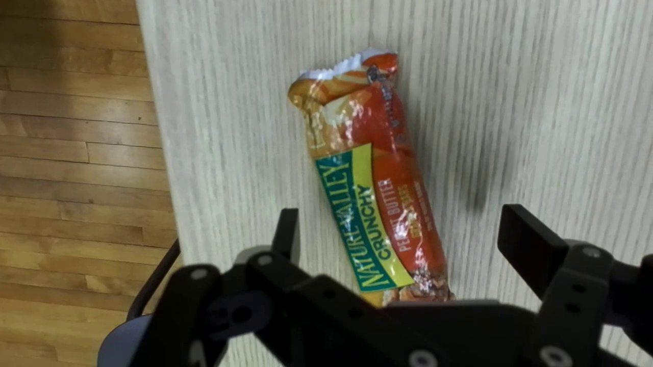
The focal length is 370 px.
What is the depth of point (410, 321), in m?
0.091
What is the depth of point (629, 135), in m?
0.161
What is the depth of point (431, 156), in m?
0.172
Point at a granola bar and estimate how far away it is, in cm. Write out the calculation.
Pixel: (372, 199)
Edges: (326, 194), (420, 172)
Size in the image = √((420 − 326)² + (194 − 172)²) = 97 px
Real size ≈ 4.0 cm
Depth = focal length × real size / size in the image = 370 × 4.0 / 97 = 15.3 cm
